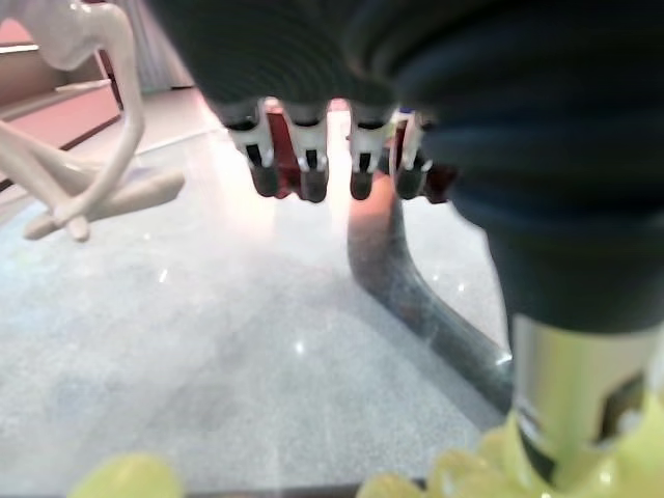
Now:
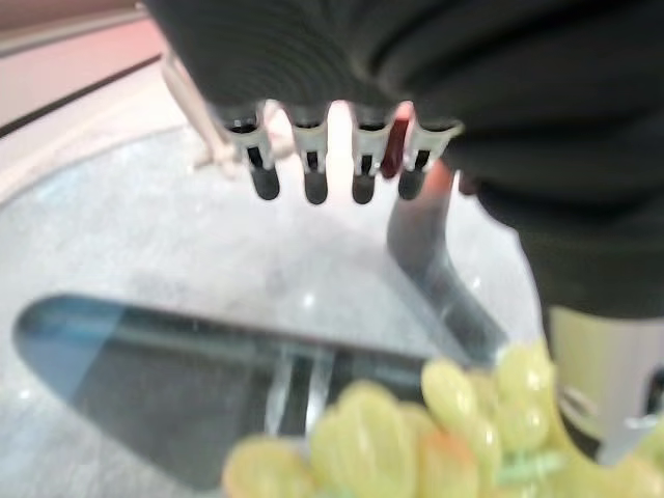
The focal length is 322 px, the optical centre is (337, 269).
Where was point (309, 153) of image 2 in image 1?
on the gripper
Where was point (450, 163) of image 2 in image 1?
on the gripper
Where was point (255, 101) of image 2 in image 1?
on the gripper
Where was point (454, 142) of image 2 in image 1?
on the gripper
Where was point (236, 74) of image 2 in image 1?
on the gripper
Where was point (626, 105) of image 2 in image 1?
on the gripper
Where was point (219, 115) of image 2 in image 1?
on the gripper
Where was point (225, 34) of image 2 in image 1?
on the gripper
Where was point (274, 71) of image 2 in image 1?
on the gripper
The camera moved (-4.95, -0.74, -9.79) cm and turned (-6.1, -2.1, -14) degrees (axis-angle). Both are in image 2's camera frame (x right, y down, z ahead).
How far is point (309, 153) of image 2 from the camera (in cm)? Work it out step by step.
In image 1: it moves with the camera, so can't triangulate
Depth by eye ~ 14.5 cm
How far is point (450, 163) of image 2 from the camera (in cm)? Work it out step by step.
In image 1: it moves with the camera, so can't triangulate
Depth by eye ~ 6.5 cm
